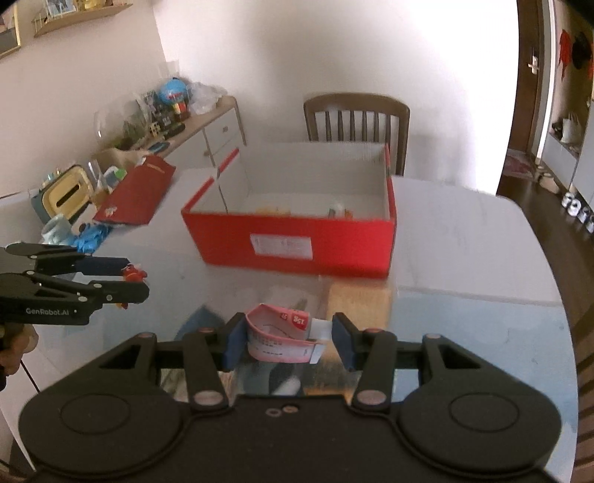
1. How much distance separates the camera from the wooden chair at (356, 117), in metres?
The camera is 1.068 metres from the wooden chair at (356, 117).
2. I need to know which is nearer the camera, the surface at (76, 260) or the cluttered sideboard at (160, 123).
Looks like the surface at (76, 260).
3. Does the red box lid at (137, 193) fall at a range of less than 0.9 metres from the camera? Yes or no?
yes
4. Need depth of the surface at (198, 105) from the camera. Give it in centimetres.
Maybe 107.3 centimetres.
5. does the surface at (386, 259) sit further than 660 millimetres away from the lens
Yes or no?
no
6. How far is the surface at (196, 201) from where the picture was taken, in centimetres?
38.0 centimetres.
